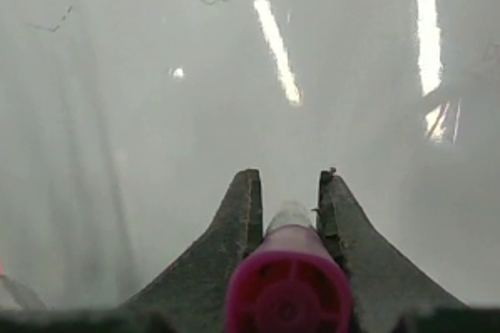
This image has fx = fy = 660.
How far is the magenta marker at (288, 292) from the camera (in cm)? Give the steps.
Physical span ~ 1.4 cm
Edges: (228, 296), (348, 289)
Span in the image = sqrt((348 - 228)**2 + (296 - 289)**2) = 120 px
Depth = focal length * physical span / span in the image = 660 * 1.4 / 120 = 7.7 cm
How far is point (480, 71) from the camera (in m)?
0.23
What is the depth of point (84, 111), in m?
0.33
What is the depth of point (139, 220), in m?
0.34
